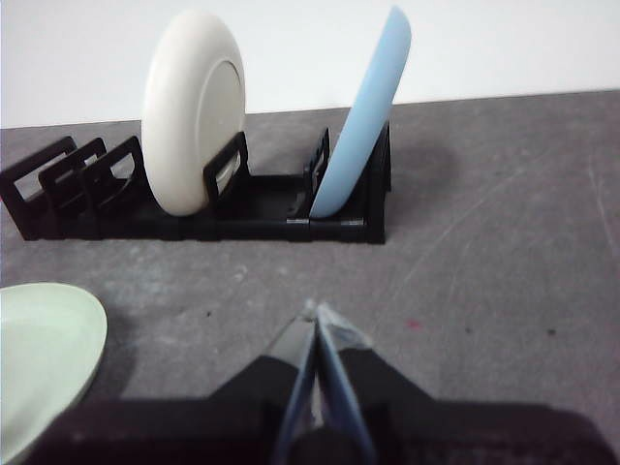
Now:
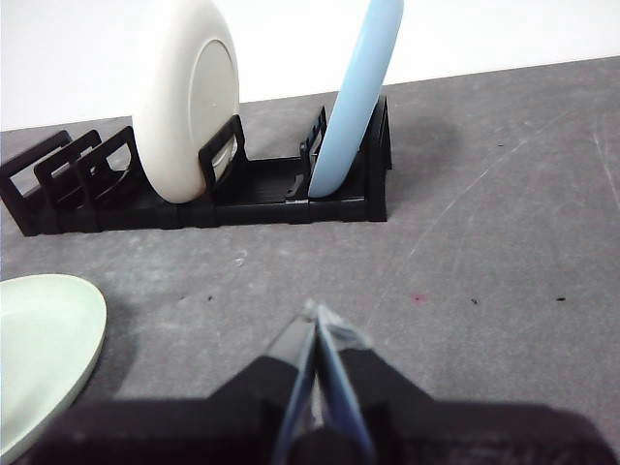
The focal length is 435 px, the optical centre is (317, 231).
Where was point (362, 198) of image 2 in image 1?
[362, 219]
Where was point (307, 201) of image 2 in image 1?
[308, 221]
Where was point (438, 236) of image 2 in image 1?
[434, 262]
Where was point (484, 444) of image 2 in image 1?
on the gripper
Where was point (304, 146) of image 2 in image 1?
[308, 167]
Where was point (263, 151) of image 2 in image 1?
[264, 165]
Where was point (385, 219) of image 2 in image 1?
[383, 242]
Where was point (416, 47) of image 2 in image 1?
[418, 70]
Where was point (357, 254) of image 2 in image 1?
[355, 276]
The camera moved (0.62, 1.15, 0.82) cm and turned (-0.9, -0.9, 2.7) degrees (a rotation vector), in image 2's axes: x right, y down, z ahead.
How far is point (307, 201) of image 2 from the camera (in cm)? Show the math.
Match in image 1: (308, 221)
Lens distortion: small
With the camera's turn undone = (308, 221) rotated by (0.9, 0.9, -2.7) degrees = (314, 214)
Shift in y = 214 - 201 = 13 px
Pixels from centre = 214 - 231 = -17 px
Depth = (focal length · move down - pixels from centre · move ahead) / shift = (435 · 1.15 - (-17) · 0.82) / 13 = (500.25 - (-13.94)) / 13 = 514.19 / 13 = 39.6 cm
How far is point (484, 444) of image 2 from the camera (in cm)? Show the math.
Match in image 1: it moves with the camera, so can't triangulate
Depth by eye ≈ 5.3 cm
